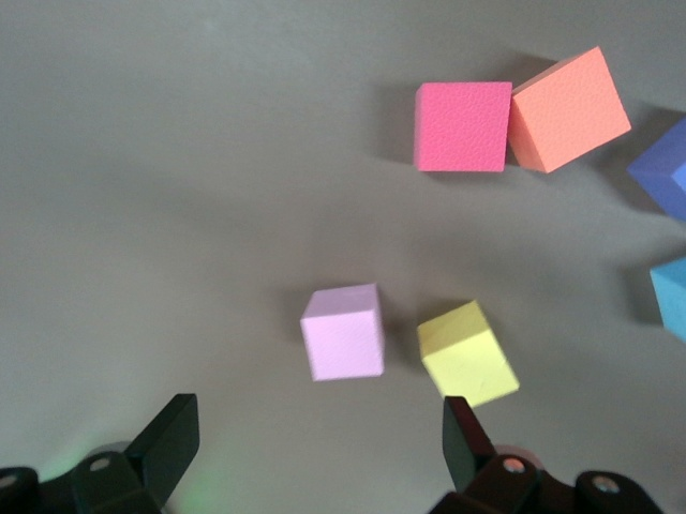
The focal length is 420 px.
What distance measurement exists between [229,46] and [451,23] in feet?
0.60

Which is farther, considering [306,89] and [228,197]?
[228,197]

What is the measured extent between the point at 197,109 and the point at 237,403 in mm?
302

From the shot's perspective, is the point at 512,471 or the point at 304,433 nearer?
the point at 512,471

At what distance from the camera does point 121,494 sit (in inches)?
3.50

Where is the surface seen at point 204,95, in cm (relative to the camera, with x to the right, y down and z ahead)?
(-12.3, -14.4, 35.9)

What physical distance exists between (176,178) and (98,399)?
280 mm

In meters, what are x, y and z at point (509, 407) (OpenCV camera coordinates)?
(0.167, 0.149, 0.423)

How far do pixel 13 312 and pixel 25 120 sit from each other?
0.21 metres

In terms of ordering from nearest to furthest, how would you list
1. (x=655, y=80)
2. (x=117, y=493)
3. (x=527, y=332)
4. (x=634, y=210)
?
(x=117, y=493) → (x=655, y=80) → (x=634, y=210) → (x=527, y=332)

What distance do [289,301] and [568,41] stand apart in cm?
32.4

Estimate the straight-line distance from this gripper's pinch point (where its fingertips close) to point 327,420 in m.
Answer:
0.30

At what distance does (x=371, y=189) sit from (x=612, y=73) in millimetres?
211

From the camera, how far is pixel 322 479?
473 millimetres

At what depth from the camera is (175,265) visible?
1.342ft

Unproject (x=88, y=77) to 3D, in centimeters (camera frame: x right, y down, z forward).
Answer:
(-22.7, -16.2, 36.3)

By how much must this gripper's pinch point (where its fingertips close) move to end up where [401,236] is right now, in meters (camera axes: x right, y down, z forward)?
(0.061, -0.085, 0.216)

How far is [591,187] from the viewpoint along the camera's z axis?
0.35 meters

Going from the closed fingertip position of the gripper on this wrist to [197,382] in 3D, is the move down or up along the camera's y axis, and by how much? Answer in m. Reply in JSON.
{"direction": "down", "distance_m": 0.069}

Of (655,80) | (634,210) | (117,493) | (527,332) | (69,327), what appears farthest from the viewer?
(69,327)

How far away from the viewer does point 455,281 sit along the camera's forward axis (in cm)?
38.8

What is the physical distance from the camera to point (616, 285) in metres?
0.38

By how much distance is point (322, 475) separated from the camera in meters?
0.47

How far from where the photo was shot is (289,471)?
0.47 m

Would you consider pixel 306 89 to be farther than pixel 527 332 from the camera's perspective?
No

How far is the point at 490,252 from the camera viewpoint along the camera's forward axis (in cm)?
37.7

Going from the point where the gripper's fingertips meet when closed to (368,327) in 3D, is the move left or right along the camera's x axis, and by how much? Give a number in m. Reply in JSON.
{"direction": "right", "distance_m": 0.028}
